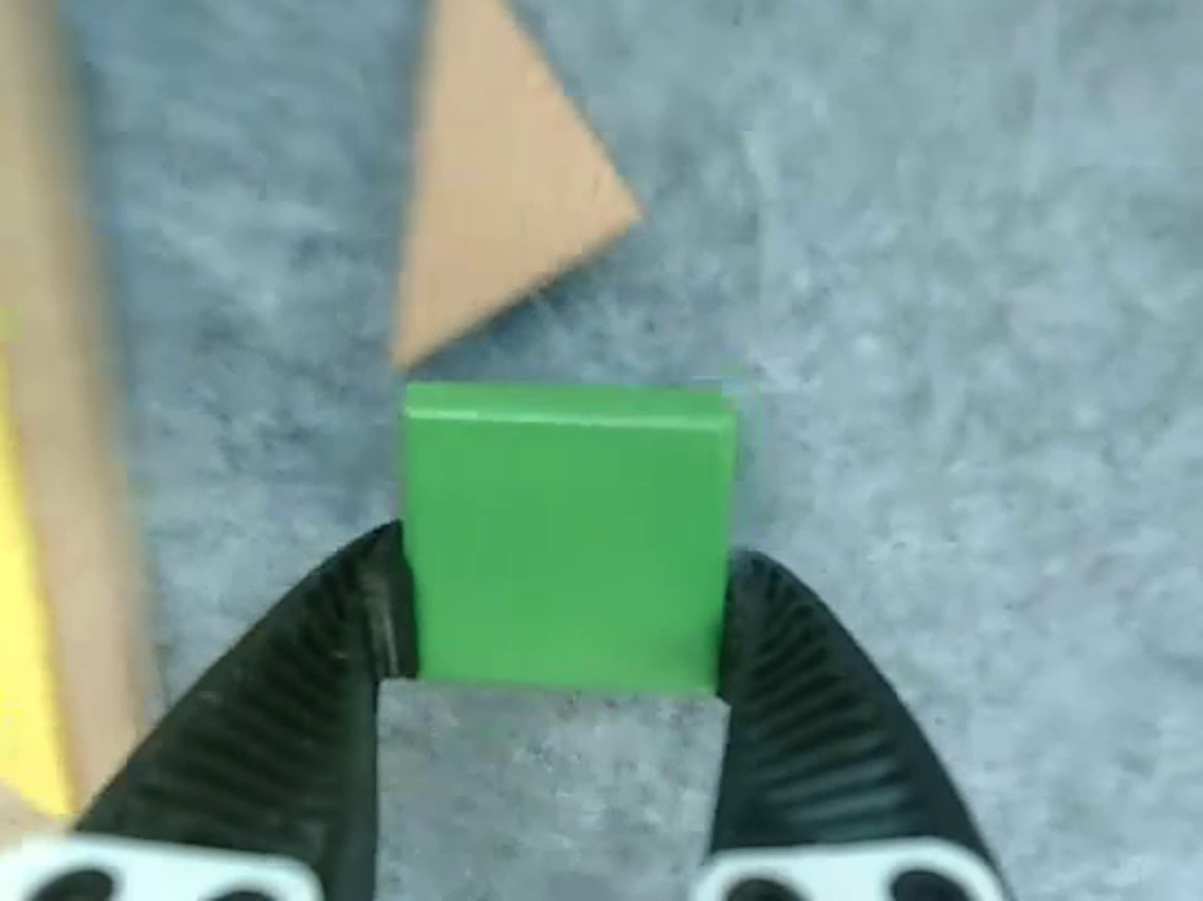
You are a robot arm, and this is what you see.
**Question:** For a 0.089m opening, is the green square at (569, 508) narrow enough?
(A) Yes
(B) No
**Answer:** (A)

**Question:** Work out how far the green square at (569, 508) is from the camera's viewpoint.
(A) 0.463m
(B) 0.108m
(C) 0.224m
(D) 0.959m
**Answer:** (B)

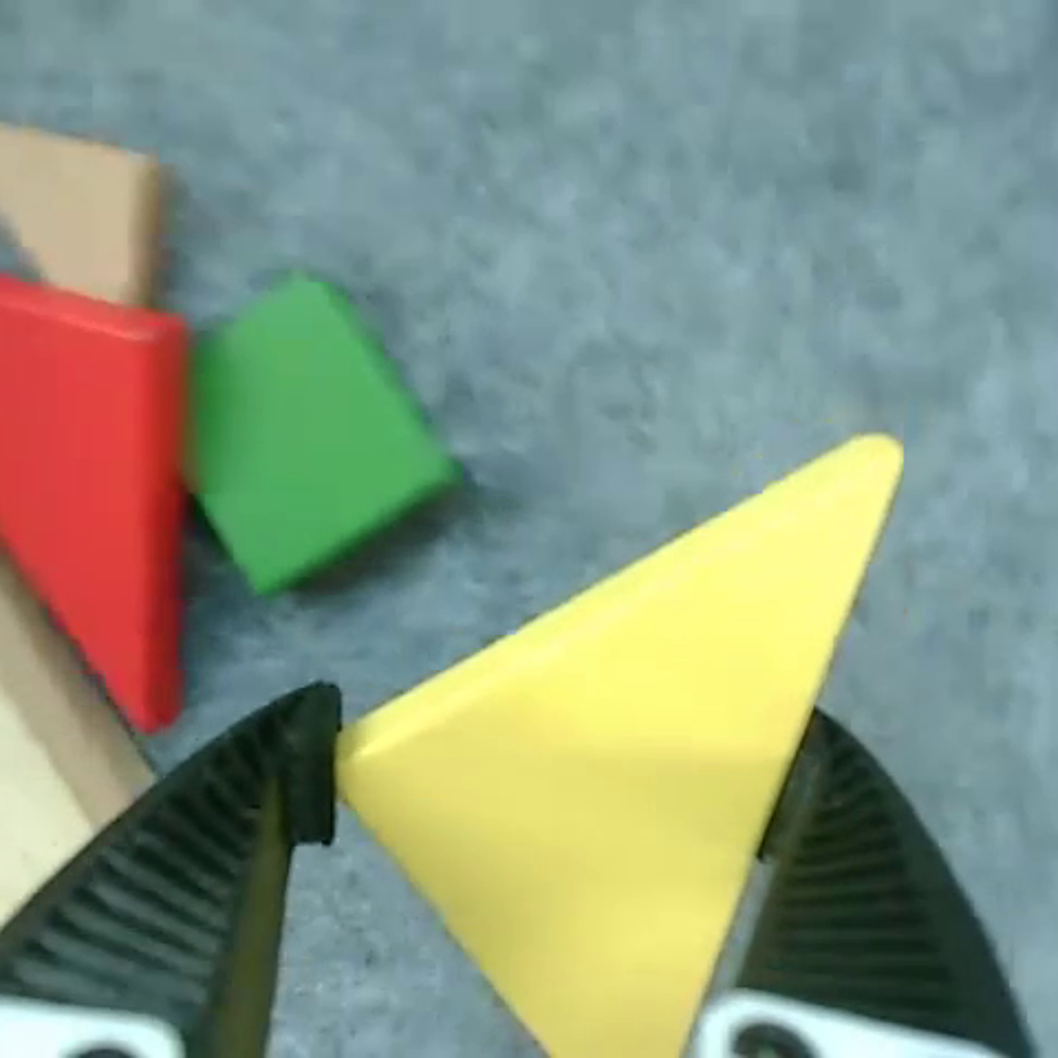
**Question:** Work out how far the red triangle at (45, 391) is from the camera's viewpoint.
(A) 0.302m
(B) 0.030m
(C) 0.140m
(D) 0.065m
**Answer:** (C)

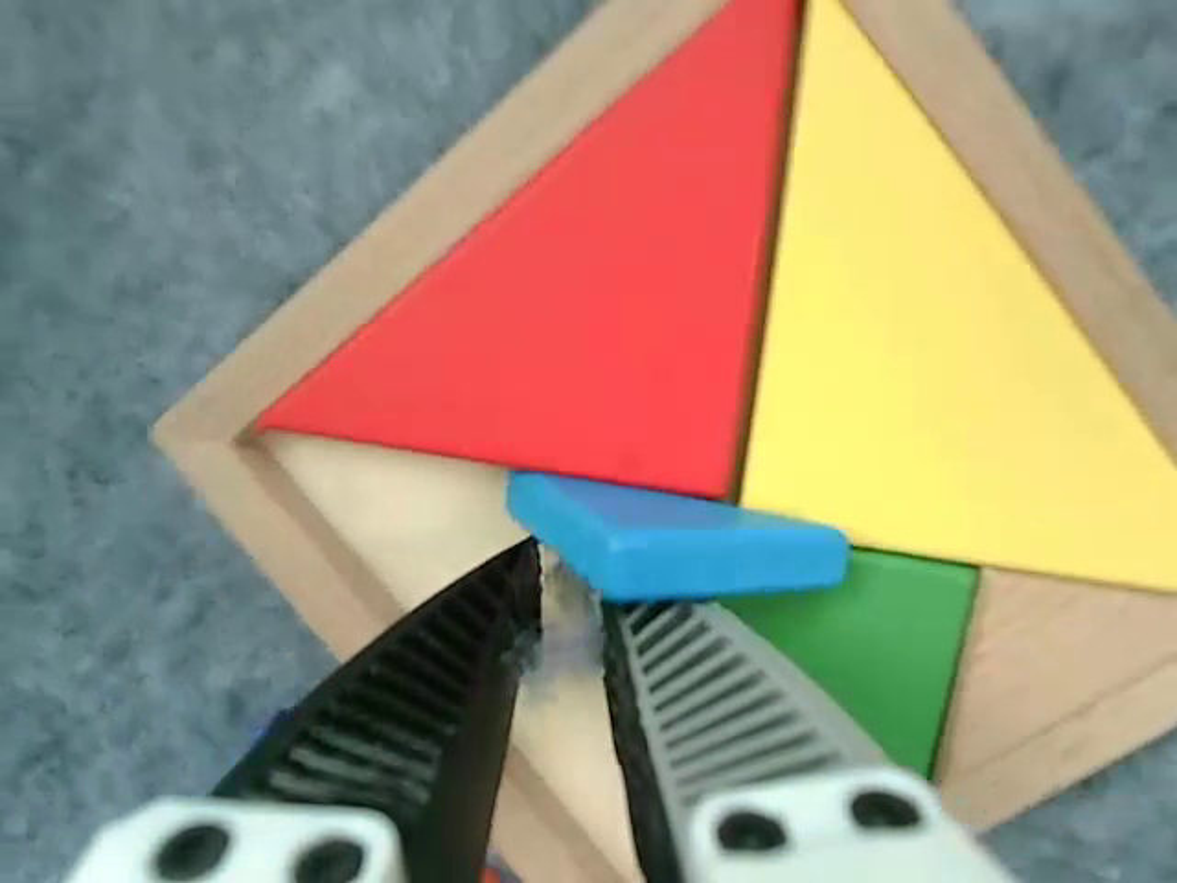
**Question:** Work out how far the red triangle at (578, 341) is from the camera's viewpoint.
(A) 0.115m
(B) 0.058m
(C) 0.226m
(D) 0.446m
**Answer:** (A)

